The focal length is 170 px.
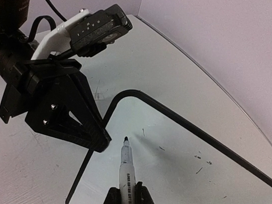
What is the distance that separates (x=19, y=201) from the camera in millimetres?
210

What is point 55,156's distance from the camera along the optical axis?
27.9 cm

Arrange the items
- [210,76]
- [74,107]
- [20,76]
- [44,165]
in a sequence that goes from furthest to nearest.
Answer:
[210,76] > [44,165] > [74,107] > [20,76]

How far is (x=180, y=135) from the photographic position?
0.143m

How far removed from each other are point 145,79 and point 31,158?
1.094ft

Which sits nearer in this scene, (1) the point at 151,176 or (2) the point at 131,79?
(1) the point at 151,176

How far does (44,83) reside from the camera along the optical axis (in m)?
0.127

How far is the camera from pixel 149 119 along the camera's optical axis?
154mm

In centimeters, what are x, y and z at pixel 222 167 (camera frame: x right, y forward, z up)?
(7.6, 13.0, -5.6)

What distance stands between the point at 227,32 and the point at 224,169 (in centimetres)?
48.9

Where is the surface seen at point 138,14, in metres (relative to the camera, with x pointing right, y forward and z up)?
(0.016, 0.756, 0.420)

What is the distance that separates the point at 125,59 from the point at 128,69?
42mm

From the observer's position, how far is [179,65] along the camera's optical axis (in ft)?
1.758

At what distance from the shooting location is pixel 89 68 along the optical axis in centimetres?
43.7

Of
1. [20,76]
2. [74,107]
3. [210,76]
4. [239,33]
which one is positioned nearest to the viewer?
[20,76]

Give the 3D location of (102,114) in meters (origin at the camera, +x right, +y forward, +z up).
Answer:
(-0.070, 0.360, -0.026)

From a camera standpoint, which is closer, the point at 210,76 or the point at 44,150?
the point at 44,150

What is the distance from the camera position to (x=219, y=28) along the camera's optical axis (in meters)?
0.485

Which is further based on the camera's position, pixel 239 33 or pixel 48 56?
pixel 239 33

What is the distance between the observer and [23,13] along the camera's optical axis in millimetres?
135

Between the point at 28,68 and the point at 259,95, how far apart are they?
0.580 metres

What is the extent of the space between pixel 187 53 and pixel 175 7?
0.185 m

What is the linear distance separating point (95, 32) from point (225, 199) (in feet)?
0.618
